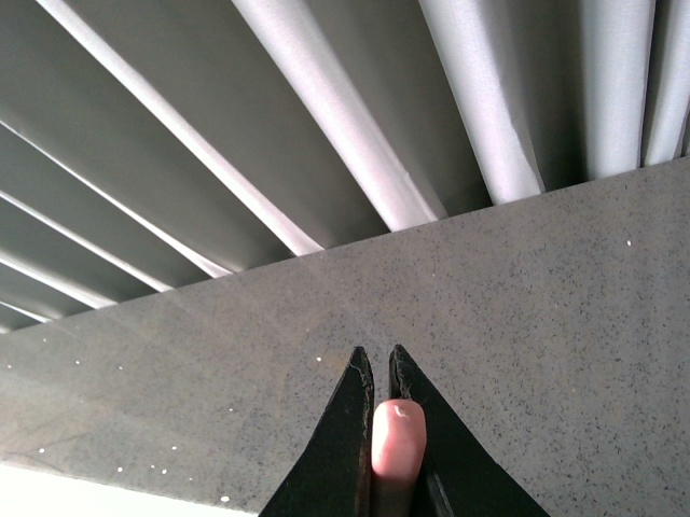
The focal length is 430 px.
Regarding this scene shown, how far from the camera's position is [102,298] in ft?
2.34

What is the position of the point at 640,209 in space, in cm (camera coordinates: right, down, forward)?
(27.0, -4.9, 38.8)

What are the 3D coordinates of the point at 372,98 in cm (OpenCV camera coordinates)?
(2.4, -14.4, 37.4)

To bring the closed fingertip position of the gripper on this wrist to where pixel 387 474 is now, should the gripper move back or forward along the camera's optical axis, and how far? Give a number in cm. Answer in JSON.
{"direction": "back", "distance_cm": 3.2}

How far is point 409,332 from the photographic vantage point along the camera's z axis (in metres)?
0.43

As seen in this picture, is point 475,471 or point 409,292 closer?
point 475,471

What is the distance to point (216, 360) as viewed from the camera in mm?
533

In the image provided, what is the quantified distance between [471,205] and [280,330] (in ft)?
0.88

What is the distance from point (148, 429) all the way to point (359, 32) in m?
0.50

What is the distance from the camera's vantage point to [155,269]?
0.63 m

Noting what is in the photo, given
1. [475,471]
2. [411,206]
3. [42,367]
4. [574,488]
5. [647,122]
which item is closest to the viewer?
[475,471]

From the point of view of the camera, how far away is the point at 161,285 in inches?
26.09

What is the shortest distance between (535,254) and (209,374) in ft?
1.30

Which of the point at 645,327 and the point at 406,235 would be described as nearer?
the point at 645,327

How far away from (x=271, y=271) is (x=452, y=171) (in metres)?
0.27

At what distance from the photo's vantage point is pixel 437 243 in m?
0.48

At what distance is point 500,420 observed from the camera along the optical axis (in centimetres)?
34.4

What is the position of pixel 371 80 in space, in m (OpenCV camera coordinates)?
(0.023, -0.157, 0.367)

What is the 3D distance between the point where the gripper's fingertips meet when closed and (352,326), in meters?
0.37

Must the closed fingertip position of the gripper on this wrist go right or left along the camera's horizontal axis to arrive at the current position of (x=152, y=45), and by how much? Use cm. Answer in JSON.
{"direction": "left", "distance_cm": 16.6}

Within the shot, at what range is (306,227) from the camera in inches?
20.69

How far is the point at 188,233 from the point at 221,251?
5.5 cm

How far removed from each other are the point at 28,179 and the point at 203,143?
0.23 m

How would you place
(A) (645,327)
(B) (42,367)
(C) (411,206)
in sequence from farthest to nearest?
1. (B) (42,367)
2. (C) (411,206)
3. (A) (645,327)

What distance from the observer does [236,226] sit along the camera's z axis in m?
0.57

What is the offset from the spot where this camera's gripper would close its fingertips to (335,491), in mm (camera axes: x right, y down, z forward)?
(-9, 9, -42)
